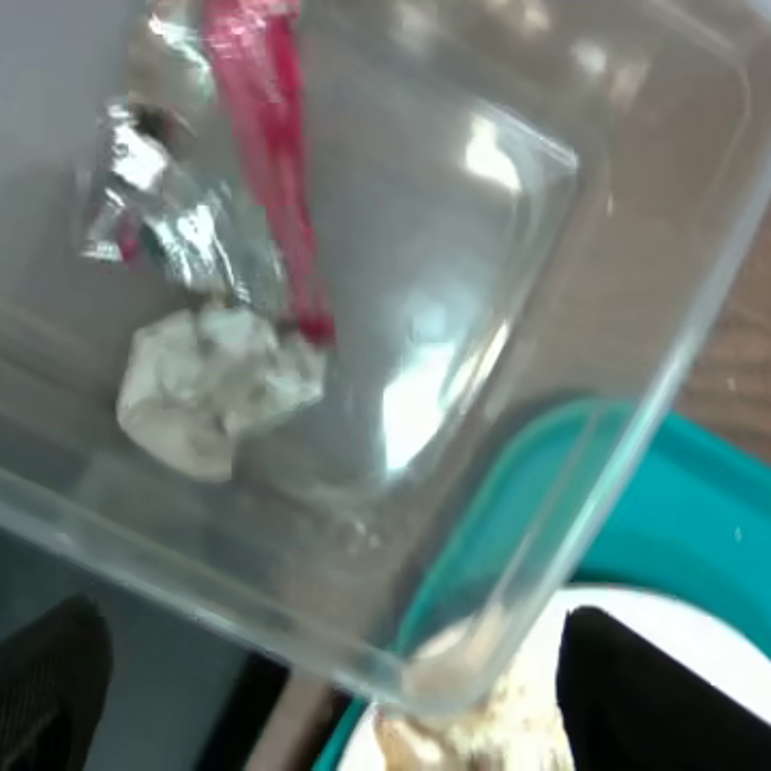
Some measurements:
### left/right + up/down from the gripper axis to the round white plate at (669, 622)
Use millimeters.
Move 124 mm right and 118 mm down.

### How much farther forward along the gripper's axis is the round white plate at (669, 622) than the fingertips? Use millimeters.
121 mm from the fingertips.

